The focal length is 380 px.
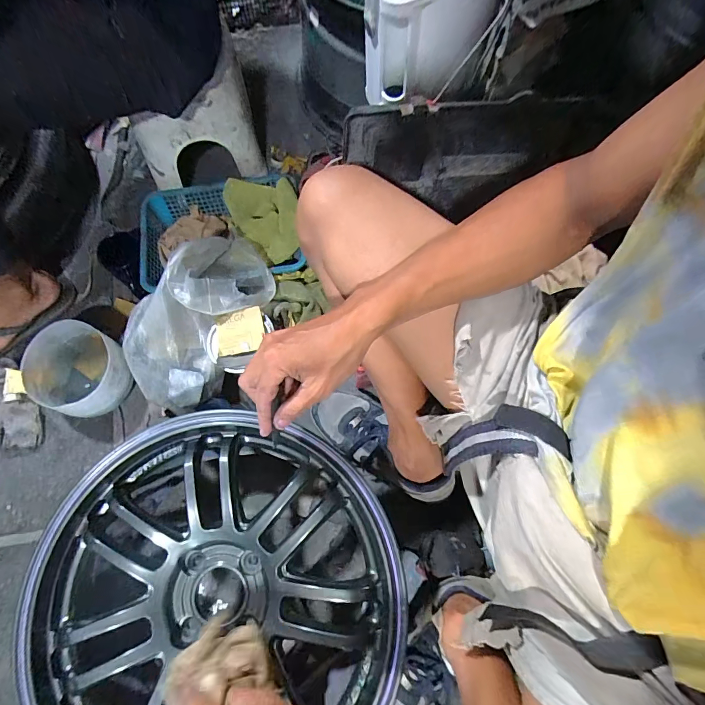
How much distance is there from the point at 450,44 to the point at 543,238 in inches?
12.05

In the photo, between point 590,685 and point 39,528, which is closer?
point 590,685

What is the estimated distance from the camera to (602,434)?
316 millimetres

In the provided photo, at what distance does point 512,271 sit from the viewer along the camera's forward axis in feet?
1.215

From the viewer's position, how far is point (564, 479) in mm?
326

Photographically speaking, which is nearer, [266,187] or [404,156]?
[404,156]

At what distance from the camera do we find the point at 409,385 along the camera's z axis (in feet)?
1.673

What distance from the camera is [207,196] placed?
0.746m

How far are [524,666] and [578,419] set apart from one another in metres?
0.240

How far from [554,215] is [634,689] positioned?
0.380 m

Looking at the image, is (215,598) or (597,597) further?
(215,598)

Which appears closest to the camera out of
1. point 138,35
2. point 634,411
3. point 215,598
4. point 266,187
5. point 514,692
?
point 634,411

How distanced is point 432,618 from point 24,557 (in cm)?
64.9

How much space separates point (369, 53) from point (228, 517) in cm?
60.6

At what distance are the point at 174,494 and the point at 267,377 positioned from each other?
42.0 centimetres

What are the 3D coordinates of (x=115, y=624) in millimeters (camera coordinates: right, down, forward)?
(-267, 306, 405)

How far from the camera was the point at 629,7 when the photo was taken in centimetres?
42.7

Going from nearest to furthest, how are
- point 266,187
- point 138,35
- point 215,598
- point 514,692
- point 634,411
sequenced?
point 634,411, point 514,692, point 138,35, point 215,598, point 266,187

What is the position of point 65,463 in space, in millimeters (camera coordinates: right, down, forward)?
(-504, 194, 635)

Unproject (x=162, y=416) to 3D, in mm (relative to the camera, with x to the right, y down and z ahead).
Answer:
(-353, 119, 684)

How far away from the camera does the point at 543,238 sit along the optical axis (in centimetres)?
35.5

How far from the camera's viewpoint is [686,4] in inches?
17.29

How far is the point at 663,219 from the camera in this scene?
0.861ft
